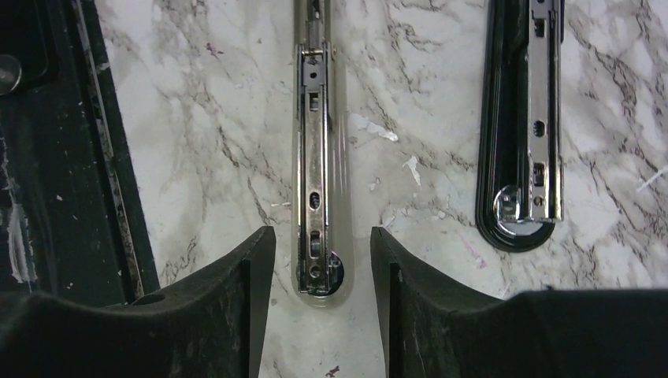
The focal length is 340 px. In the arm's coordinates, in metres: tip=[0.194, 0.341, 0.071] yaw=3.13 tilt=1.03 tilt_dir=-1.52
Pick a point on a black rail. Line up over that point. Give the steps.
Black rail: pixel (55, 157)
Spot straight below the gripper: (336, 236)
Offset right in the picture ≈ -0.199 m
Offset up in the picture ≈ 0.056 m
Picture right, in the arm's axes = (cos(yaw), sin(yaw)) = (cos(3.13), sin(3.13)) = (-1.000, 0.012)
Picture up, in the arm's axes = (-sin(yaw), cos(yaw)) = (-0.012, -1.000)
Move = offset right · picture right + offset up · picture up = -0.199 · (-1.000, 0.012) + 0.056 · (-0.012, -1.000) = (0.198, -0.058) m
Target = tip + move = (0.194, 0.341) + (0.198, -0.058) = (0.392, 0.283) m
Distance to move = √(0.198² + (-0.058)²) = 0.206 m
Lined up already (within 0.02 m)? 0.206 ≥ 0.02, so no
